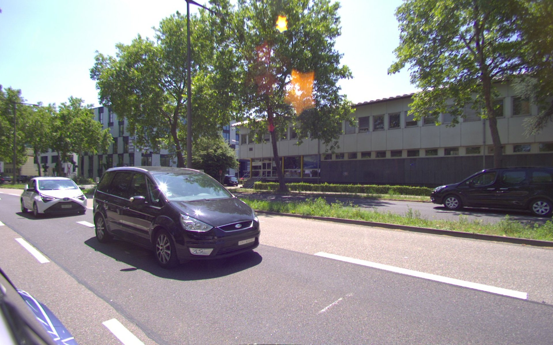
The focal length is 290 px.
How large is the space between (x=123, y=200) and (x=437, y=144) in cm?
2544

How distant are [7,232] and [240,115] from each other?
17899 millimetres

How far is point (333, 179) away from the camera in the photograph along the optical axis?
3150cm

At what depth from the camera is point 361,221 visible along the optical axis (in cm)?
854

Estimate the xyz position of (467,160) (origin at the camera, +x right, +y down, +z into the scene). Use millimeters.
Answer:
(15869, -882, 23347)

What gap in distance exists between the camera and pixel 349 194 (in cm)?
2033

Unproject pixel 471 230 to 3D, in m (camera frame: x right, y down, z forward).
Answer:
(4.84, 1.40, 6.97)

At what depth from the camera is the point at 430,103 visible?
17529 mm

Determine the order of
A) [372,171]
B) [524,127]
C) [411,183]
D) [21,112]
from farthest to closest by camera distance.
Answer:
[21,112]
[372,171]
[411,183]
[524,127]

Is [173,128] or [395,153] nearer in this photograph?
[395,153]

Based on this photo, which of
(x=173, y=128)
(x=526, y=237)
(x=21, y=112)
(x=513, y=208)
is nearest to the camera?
(x=526, y=237)

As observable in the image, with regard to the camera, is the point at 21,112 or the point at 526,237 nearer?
the point at 526,237

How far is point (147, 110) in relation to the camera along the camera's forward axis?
104 ft

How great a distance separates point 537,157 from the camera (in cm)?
2051

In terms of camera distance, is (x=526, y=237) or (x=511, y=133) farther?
(x=511, y=133)

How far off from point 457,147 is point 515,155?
3.93m

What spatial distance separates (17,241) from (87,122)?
51.8 metres

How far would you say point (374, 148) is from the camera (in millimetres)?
27999

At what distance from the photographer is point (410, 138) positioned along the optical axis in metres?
25.8

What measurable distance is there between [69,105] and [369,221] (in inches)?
2309

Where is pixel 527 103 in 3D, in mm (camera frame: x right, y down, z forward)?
(18575, -4839, 20903)

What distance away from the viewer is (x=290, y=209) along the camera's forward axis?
10.8m

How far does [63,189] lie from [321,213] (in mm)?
10549
